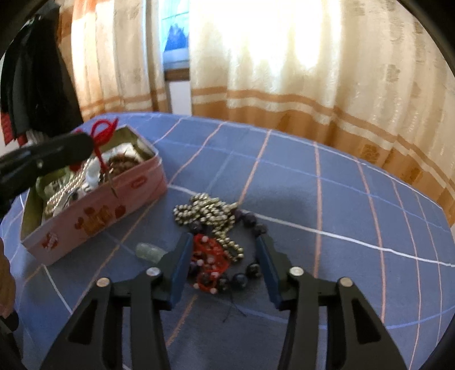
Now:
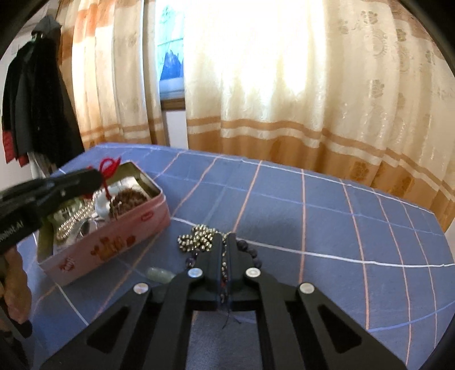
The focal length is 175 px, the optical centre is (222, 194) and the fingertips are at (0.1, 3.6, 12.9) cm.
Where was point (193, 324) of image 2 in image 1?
[187, 315]
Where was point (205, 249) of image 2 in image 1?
[205, 222]
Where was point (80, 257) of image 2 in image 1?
[63, 232]
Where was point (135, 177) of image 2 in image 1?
[131, 143]
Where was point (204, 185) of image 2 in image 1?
[207, 151]
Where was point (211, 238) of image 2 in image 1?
[213, 209]
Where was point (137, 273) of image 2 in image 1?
[126, 249]
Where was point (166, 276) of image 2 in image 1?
[157, 253]
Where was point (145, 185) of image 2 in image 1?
[141, 151]
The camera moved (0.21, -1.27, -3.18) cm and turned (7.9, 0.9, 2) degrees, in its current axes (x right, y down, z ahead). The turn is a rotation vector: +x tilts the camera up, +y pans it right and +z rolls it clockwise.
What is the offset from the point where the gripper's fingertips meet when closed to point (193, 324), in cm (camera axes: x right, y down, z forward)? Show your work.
In image 1: (187, 315)
Lens distortion: too large to triangulate
Depth by eye ~ 12.4 cm
Right of the camera ~ -2.5 cm
Down from the camera ~ 11.7 cm
Offset = (right, down, depth) - fingertips = (-2.5, 11.7, 12.4) - (0.1, 3.6, 12.9) = (-2.6, 8.1, -0.5) cm
Would closing now pinch that exact spot? no
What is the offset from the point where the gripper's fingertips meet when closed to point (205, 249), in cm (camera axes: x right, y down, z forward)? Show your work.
In image 1: (205, 222)
Lens distortion: small
Corrected for the turn = (205, 222) rotated by (-7.9, -0.9, -2) degrees = (203, 248)
Shift in x = 203 - 205 = -2 px, too small to triangulate
Depth by eye ~ 18.3 cm
Right of the camera ~ -1.8 cm
Down from the camera ~ 6.0 cm
Offset = (right, down, depth) - fingertips = (-1.8, 6.0, 18.3) - (0.1, 3.6, 12.9) = (-1.9, 2.4, 5.4) cm
Would closing now pinch that exact spot? no
